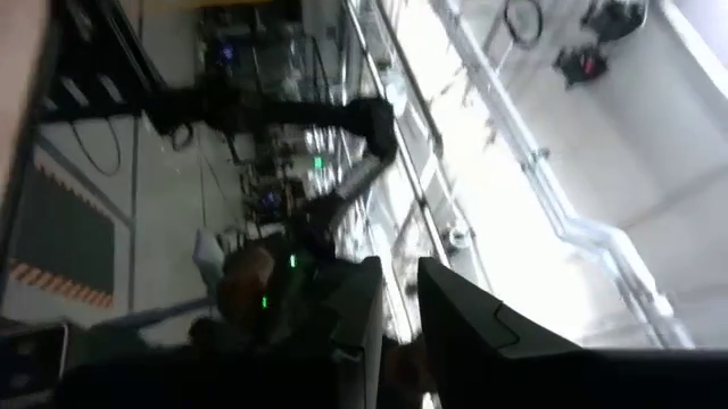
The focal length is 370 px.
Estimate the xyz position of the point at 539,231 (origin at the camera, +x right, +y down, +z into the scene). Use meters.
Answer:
(1.523, 0.204, 3.234)

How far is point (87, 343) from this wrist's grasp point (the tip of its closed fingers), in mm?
249

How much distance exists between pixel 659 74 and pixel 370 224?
12.328 feet

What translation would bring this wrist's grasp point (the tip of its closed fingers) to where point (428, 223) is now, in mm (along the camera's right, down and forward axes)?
(709, 159, 4218)

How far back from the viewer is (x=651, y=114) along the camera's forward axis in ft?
7.282

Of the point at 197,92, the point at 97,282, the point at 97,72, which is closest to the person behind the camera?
the point at 97,72

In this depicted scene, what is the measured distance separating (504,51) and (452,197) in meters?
1.582

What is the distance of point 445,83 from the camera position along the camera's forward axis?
394.5 centimetres

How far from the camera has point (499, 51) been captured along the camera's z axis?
3.234m

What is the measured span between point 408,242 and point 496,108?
2.106 meters

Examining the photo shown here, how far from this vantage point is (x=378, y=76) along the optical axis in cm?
475.5

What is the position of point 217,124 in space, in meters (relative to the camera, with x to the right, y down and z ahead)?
(-0.275, -0.154, 0.676)

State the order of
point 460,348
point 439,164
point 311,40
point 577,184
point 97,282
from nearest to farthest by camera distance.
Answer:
point 460,348
point 97,282
point 577,184
point 439,164
point 311,40

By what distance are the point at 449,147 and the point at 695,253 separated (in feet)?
7.794

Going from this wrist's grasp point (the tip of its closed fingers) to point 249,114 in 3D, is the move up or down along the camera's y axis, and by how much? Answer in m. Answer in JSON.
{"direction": "up", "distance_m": 0.193}

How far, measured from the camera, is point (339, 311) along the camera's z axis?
70 millimetres

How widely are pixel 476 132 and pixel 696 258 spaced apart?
2.073 meters

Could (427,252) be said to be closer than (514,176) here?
No

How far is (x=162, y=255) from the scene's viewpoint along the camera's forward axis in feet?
9.010

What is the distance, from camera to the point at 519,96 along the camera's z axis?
319.3 centimetres

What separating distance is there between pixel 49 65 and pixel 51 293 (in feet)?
5.324

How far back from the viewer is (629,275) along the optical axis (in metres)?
2.449

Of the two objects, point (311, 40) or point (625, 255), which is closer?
point (625, 255)

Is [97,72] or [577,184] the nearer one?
[97,72]

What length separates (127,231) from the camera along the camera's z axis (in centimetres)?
229.4

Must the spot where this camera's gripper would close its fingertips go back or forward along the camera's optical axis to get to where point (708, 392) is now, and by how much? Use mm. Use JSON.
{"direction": "back", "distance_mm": 73}

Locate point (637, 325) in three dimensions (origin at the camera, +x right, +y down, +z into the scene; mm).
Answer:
(1727, 751, 2325)
